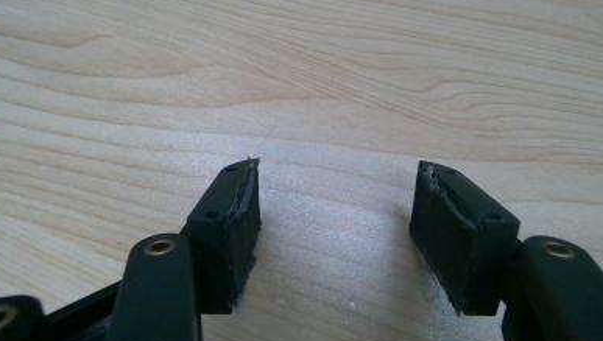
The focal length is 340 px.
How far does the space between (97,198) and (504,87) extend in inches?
6.32

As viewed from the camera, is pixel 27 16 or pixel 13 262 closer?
pixel 13 262

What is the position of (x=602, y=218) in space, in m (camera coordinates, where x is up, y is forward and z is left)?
(-0.016, 0.110, -0.101)

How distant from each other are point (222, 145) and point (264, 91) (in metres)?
0.030

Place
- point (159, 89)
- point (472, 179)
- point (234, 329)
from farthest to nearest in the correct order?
point (159, 89) → point (472, 179) → point (234, 329)

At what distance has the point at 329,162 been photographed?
0.397ft

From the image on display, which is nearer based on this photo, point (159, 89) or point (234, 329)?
point (234, 329)

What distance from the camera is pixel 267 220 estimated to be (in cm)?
11.0

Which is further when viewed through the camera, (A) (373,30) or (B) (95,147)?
(A) (373,30)

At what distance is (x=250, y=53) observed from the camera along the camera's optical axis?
14.9 centimetres

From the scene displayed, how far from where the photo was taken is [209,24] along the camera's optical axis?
0.160 m

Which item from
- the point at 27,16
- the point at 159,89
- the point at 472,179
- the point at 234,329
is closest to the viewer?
the point at 234,329

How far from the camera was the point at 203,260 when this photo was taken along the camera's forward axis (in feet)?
0.227

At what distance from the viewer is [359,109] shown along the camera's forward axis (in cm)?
13.3

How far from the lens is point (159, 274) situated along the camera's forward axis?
5.7 centimetres

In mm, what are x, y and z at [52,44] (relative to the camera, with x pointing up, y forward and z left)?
(56, 154, 111)

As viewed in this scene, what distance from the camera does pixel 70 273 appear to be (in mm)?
102

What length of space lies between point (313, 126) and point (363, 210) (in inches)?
1.50

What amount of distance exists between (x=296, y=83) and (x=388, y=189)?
5.8 cm

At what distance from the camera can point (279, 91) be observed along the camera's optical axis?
138mm

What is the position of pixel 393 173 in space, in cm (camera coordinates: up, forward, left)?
(-0.1, 11.9, -3.2)

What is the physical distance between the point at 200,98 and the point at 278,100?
0.031 m

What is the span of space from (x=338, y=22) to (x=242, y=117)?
6.9 cm
